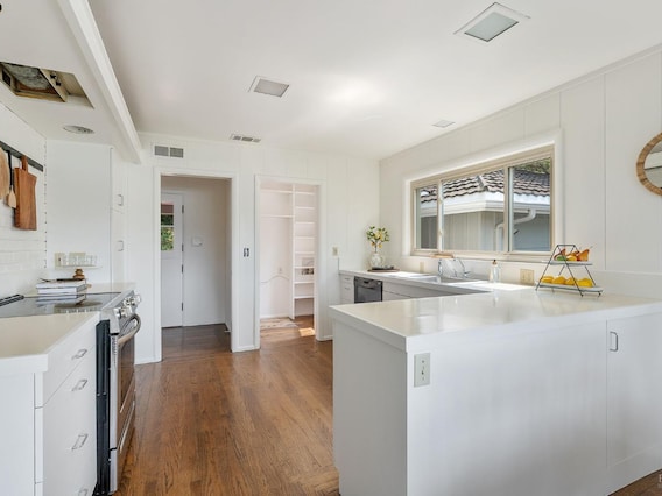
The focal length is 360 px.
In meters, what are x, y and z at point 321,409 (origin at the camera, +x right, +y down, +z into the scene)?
(-0.08, 1.23, 2.71)

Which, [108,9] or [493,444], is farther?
[108,9]

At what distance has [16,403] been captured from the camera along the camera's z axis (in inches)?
41.1

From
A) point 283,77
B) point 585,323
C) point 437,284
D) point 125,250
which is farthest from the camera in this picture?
point 125,250

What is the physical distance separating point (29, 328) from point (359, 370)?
1313 millimetres

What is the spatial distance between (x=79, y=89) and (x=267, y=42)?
3.97ft

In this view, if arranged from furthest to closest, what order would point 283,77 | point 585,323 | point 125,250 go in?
point 125,250
point 283,77
point 585,323

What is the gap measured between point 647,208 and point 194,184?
5212 mm

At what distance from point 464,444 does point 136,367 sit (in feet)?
11.3

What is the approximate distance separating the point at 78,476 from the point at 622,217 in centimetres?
324

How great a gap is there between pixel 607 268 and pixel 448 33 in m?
1.82

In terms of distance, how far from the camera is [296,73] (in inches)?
97.4

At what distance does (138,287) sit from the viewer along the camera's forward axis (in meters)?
3.73

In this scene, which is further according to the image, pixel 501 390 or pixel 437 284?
pixel 437 284

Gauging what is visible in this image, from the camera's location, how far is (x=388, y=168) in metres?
4.81

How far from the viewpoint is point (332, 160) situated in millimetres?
4708

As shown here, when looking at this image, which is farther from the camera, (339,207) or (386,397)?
(339,207)

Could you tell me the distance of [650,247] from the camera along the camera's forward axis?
2173 mm

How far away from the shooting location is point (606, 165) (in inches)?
94.4

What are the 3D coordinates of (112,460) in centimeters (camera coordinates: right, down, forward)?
(-111, 108, 180)

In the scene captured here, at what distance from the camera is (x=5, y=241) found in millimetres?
2127

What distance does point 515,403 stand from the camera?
4.79 feet

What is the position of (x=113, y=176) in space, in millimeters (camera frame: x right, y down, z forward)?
(-1865, -613, 3037)
